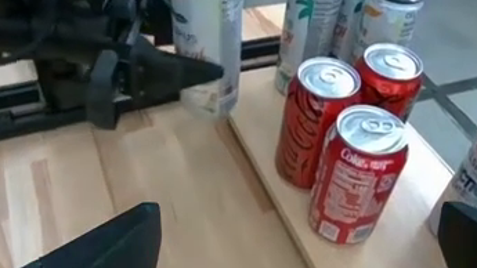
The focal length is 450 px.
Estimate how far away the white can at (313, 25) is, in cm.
47.7
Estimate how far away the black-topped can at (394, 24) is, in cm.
45.0
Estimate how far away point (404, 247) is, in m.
0.421
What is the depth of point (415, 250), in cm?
42.0
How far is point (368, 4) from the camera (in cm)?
44.2
